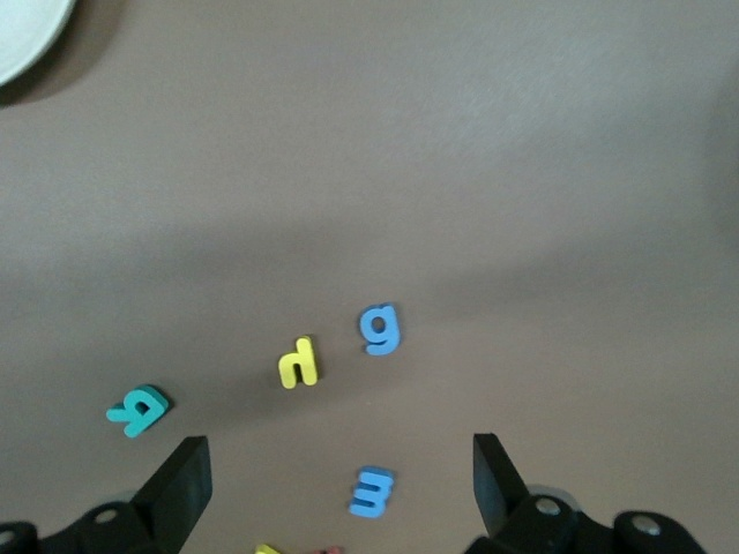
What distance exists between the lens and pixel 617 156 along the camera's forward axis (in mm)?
284

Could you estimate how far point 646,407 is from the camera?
0.324 meters

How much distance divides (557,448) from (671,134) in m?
0.229

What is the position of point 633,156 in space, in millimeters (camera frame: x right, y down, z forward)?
(168, -79, 285)

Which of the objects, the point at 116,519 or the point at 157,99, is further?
the point at 157,99

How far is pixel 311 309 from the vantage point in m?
0.297

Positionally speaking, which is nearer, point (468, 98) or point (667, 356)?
point (468, 98)

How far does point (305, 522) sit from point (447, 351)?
16.8 cm

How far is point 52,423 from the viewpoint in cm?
30.6

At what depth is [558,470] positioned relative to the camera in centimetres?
33.1

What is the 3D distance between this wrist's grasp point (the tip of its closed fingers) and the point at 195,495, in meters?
0.052

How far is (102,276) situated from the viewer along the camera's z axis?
11.27 inches

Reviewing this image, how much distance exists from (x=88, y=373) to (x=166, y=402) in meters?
0.056

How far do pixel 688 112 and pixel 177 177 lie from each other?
324 mm

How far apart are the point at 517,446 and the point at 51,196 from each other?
355 mm

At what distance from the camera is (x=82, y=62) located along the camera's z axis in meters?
0.260

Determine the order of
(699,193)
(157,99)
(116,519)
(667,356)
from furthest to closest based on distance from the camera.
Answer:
(667,356)
(699,193)
(157,99)
(116,519)

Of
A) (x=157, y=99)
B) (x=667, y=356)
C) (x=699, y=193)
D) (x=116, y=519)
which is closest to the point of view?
(x=116, y=519)

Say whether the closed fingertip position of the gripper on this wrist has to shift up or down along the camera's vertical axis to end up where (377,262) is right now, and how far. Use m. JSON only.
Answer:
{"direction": "up", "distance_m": 0.070}

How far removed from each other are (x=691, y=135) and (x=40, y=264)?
42.4cm

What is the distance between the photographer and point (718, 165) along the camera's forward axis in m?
0.288

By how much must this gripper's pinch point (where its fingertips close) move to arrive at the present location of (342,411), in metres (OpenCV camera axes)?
(-0.010, 0.033, 0.149)

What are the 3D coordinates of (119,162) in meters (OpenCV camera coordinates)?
(-0.155, -0.072, 0.272)

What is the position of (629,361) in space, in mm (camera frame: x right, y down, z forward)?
(183, 59, 315)

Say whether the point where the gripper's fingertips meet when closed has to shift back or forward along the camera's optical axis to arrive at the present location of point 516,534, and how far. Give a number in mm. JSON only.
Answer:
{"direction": "back", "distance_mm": 69}

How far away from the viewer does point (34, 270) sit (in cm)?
28.4

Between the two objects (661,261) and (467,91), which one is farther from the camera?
(661,261)
